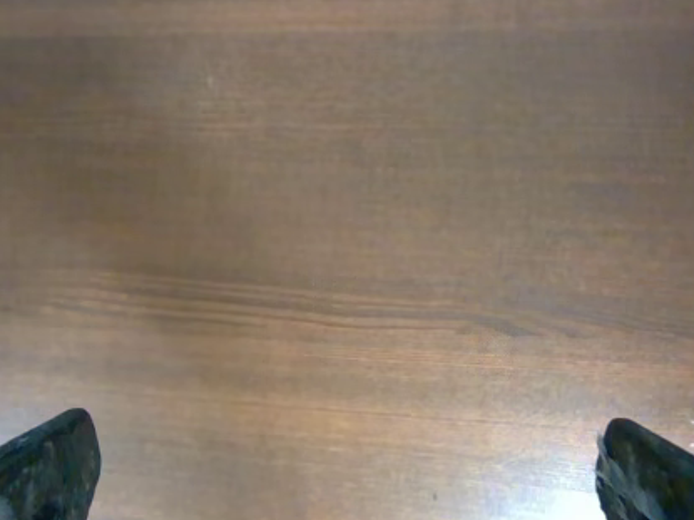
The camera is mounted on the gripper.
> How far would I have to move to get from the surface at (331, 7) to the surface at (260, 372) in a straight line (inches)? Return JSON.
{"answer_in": 13.6}
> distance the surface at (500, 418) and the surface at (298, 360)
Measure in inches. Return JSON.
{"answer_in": 7.1}
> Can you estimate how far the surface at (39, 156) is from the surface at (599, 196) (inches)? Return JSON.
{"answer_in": 20.6}
